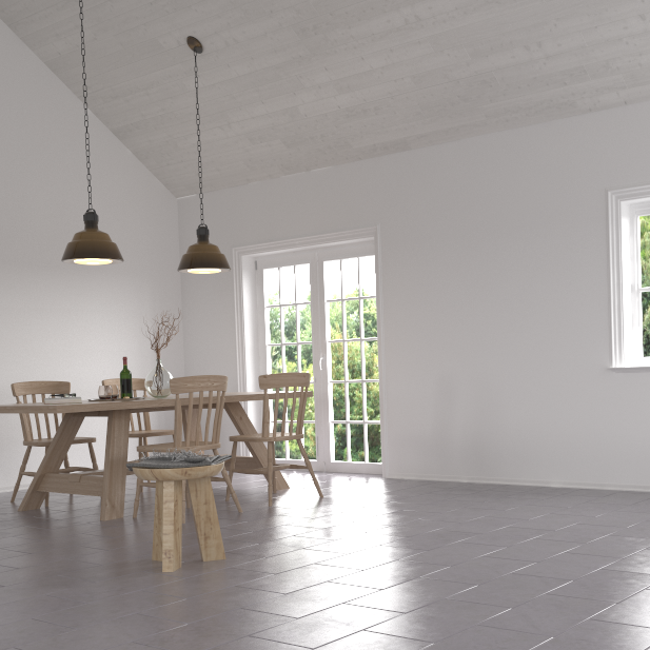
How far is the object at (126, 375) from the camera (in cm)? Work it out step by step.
Edges: (125, 356), (126, 398)
Actual size ≈ 29.9 cm
Size in pixels = √((126 − 125)² + (398 − 356)²) = 42 px
Focal length ≈ 930 px
Depth = focal length × actual size ÷ size in pixels = 930 × 29.9 ÷ 42 = 662.1 cm
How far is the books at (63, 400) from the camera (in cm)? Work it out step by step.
Edges: (43, 400), (82, 398)
Actual size ≈ 25.8 cm
Size in pixels = √((82 − 43)² + (400 − 398)²) = 39 px
Depth = focal length × actual size ÷ size in pixels = 930 × 25.8 ÷ 39 = 615.2 cm
